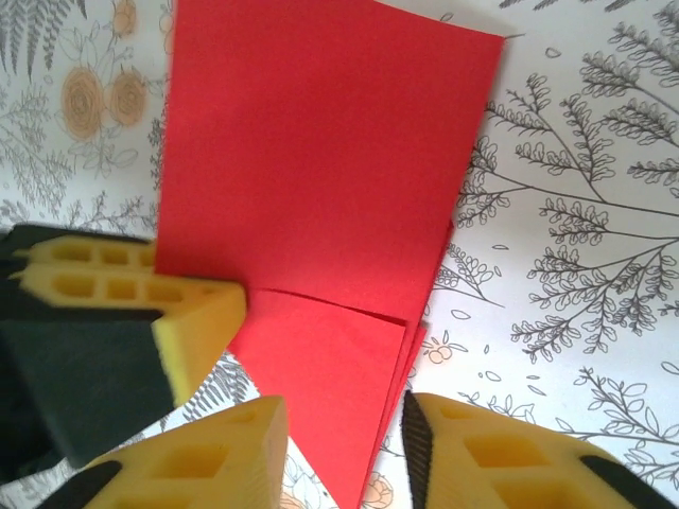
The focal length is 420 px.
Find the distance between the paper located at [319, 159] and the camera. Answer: 14.5 centimetres
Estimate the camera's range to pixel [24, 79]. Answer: 25.9 centimetres
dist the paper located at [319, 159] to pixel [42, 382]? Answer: 10.2 centimetres
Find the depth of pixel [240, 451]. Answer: 6.6 centimetres
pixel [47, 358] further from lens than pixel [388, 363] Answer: no
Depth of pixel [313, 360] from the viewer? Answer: 16.3 centimetres
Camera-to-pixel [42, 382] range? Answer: 10.1 centimetres
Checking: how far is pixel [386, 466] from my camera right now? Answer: 16.8 centimetres
